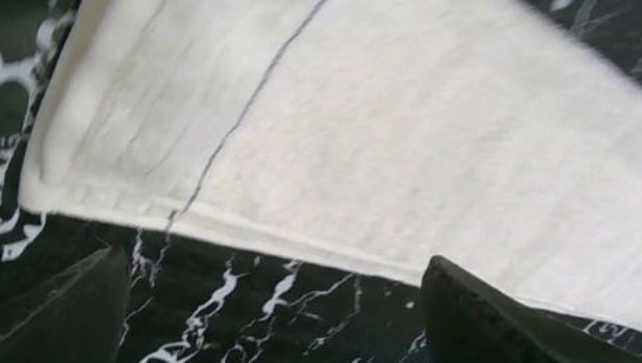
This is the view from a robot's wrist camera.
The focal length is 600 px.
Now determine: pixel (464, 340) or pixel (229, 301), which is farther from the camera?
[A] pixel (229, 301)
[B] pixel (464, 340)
A
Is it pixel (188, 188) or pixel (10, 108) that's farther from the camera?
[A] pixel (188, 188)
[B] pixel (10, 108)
A
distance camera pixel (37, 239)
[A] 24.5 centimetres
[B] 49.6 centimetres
A
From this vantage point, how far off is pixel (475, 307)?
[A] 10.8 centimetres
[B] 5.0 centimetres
A
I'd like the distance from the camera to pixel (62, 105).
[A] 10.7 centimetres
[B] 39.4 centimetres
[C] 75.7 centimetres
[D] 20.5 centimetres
D
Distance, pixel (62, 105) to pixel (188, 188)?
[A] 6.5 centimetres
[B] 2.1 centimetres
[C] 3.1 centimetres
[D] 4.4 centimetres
A
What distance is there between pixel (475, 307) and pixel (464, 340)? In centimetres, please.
0.9 centimetres
